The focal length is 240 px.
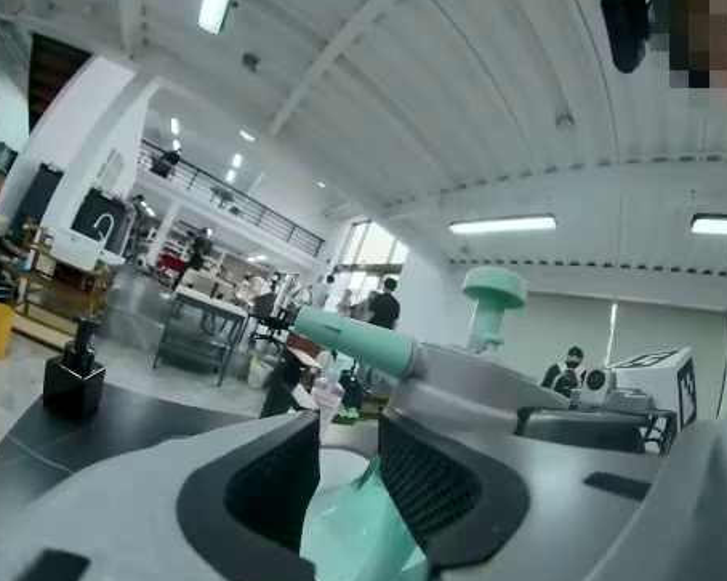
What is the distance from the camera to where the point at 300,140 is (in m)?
2.519

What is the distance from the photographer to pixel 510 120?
1502 mm

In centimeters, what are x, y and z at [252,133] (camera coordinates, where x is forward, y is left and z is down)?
(221.3, 119.1, -172.9)

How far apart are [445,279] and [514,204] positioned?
2.266m

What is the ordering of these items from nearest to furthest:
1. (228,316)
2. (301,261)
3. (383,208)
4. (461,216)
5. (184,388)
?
(184,388) < (228,316) < (461,216) < (383,208) < (301,261)

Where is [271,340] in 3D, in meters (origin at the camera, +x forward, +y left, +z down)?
(3.262, 1.307, 0.714)

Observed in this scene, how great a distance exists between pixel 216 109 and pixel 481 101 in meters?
2.492

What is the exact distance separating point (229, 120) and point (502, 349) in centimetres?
483.0

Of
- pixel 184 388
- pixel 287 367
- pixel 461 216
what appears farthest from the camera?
pixel 461 216

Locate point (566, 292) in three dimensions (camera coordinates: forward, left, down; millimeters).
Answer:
(2964, -2920, 21)

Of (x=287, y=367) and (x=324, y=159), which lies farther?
(x=324, y=159)

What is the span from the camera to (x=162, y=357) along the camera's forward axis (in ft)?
6.208

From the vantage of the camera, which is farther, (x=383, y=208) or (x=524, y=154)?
(x=383, y=208)

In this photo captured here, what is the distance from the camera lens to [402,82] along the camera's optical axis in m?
1.529

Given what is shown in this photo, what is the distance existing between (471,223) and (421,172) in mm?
780

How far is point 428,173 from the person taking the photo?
2.492 metres

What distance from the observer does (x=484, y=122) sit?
1619 mm

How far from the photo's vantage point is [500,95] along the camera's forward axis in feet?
4.376

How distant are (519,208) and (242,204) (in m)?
4.587

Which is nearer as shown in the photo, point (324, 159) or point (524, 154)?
point (524, 154)

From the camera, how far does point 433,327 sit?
440.0 cm

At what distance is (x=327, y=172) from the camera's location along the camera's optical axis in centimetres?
280.1

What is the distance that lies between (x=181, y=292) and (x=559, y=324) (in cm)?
465.9
